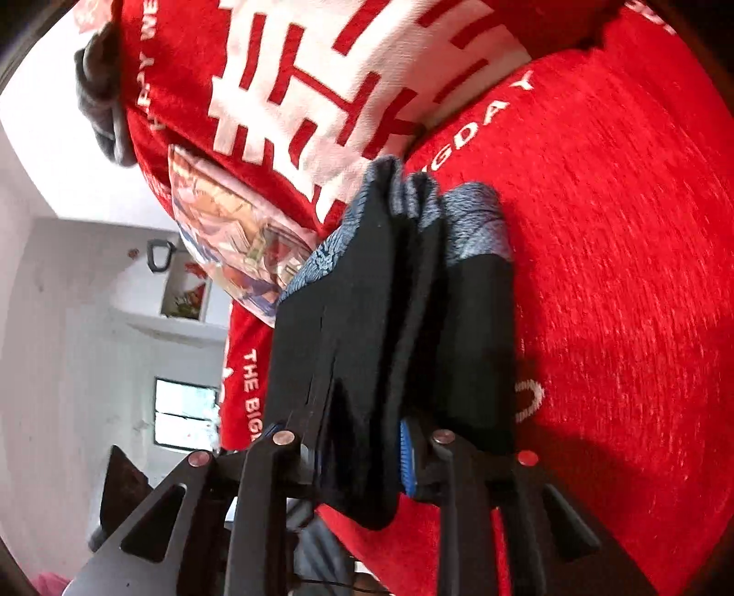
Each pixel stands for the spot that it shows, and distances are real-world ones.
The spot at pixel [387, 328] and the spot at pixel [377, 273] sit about 27 millimetres from each other.
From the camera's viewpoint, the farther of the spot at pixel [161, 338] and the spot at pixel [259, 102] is the spot at pixel [161, 338].
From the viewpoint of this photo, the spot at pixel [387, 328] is 116 millimetres away.
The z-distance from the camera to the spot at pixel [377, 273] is 127 millimetres.
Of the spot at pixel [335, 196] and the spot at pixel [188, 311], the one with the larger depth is the spot at pixel [188, 311].
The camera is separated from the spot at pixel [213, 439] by 3197 millimetres.
